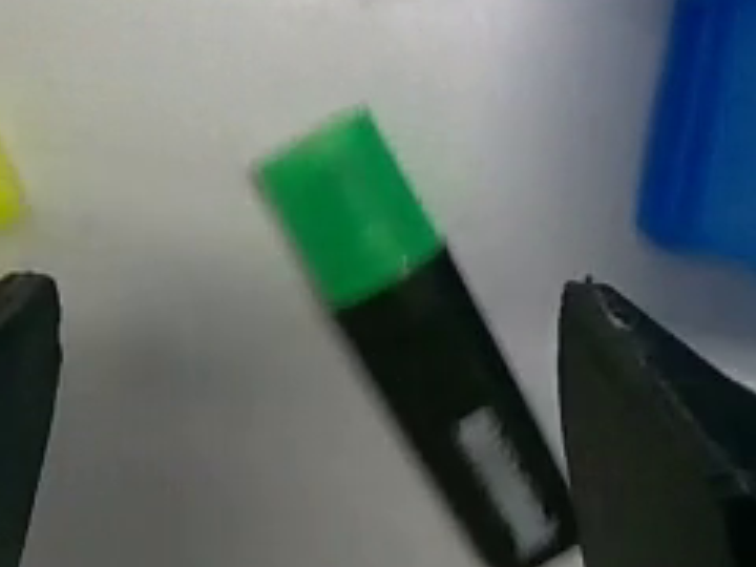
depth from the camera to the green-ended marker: 247 mm
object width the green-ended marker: 25 mm
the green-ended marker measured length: 104 mm
